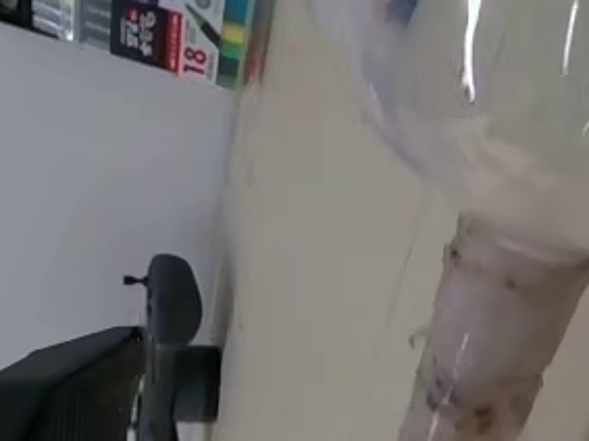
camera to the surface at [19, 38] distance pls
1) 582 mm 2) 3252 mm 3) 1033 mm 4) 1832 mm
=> 1
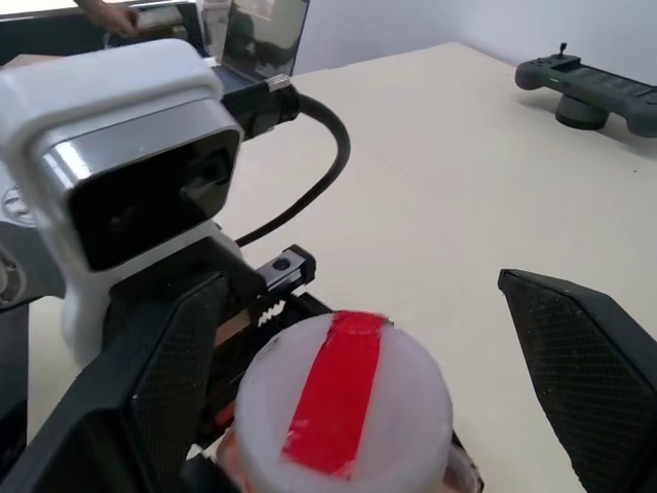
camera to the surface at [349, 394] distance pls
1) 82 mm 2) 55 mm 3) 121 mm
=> 1
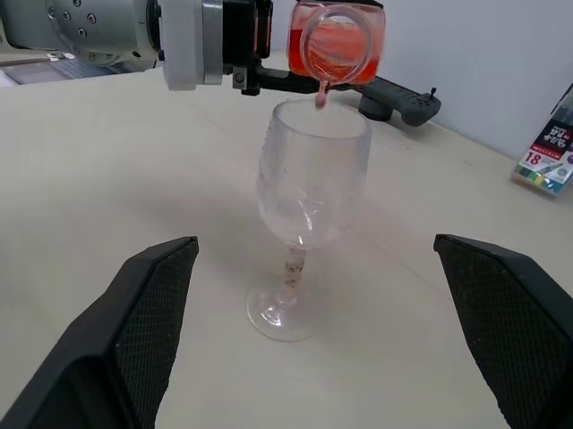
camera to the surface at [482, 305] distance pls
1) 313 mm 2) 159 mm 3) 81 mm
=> 3
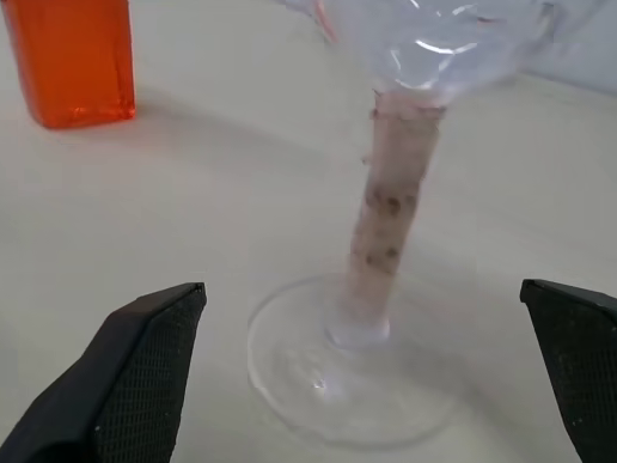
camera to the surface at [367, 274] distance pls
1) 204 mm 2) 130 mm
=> 2
